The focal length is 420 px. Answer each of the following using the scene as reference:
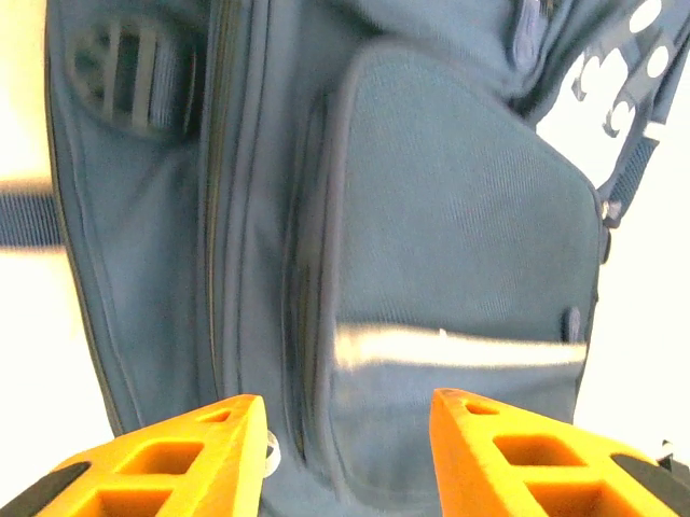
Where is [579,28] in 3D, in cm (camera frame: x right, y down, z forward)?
(11.6, -11.0, 20.2)

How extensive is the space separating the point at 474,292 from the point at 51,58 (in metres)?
0.19

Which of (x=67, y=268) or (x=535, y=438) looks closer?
(x=535, y=438)

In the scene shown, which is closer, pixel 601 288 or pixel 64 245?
pixel 64 245

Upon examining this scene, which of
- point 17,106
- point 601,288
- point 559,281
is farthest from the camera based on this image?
point 601,288

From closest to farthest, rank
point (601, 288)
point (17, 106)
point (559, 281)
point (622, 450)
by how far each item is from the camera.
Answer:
point (622, 450), point (17, 106), point (559, 281), point (601, 288)

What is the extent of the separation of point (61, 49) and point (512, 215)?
19.3 cm

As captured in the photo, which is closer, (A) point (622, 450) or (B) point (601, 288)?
(A) point (622, 450)

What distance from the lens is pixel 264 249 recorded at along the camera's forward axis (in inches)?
5.79

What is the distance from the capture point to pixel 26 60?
0.15 meters

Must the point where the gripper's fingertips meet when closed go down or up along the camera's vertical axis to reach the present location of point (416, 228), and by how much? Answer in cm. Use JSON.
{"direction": "up", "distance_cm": 4.5}

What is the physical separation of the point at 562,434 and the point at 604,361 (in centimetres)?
49.1

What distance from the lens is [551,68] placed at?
0.20 meters

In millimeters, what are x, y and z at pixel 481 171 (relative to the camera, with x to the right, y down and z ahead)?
(60, -36, 179)

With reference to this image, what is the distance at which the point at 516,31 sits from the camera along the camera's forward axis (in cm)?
17.6

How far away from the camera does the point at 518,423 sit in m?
0.07

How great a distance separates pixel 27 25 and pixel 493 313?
0.737 ft

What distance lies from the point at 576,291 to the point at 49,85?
0.951ft

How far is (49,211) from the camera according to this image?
16.1 centimetres

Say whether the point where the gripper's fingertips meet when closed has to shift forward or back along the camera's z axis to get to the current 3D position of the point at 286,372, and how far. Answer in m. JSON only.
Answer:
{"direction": "forward", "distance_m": 0.063}

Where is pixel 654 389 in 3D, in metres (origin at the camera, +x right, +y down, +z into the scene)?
(0.447, 0.190, 0.590)

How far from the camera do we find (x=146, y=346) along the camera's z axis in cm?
18.2

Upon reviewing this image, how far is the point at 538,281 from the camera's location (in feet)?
0.76

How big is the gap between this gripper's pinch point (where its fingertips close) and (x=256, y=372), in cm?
6.8

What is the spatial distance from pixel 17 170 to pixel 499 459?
18.0 centimetres

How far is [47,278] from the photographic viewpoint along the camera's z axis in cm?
16.6

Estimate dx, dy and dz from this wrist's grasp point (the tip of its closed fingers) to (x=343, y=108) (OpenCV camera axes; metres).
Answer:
(0.000, -0.081, 0.040)
